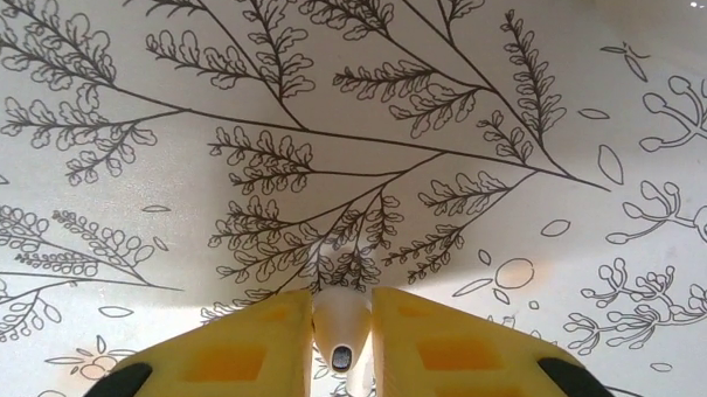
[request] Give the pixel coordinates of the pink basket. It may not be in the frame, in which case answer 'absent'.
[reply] absent
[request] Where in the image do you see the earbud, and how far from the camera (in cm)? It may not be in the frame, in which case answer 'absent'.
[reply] (341, 324), 9.2cm
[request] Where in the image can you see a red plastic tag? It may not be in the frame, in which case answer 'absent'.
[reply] absent
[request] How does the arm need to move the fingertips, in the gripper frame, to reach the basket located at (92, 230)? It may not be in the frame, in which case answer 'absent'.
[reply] absent
